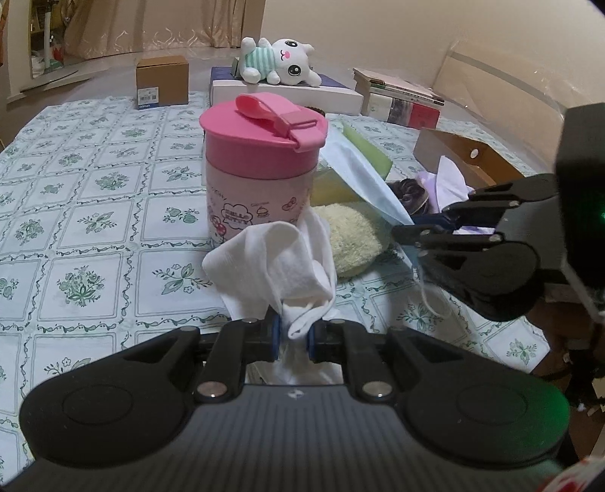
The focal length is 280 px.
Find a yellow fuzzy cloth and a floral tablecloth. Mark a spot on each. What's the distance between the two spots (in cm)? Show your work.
Yellow fuzzy cloth: at (354, 235), depth ≈ 24.0 cm
Floral tablecloth: at (95, 212), depth ≈ 26.5 cm
Difference across the image ≈ 28.1 cm
Depth difference = 26.5 - 24.0 = 2.5 cm
Straight-line distance = √(difference across the image² + depth difference²) = √(28.1² + 2.5²) = 28.2 cm
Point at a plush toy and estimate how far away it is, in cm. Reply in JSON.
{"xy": [282, 61], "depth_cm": 52.3}
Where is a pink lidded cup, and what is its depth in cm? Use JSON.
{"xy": [261, 167], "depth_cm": 16.6}
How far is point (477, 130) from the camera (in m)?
0.94
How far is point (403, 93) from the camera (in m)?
0.63
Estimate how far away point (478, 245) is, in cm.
15.1
